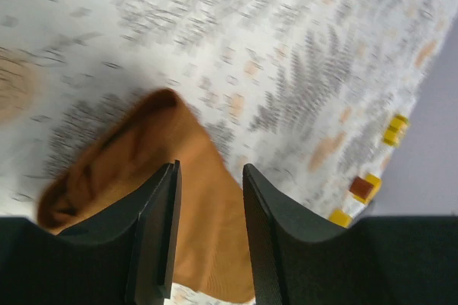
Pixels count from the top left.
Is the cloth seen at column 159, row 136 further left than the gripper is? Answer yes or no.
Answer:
yes
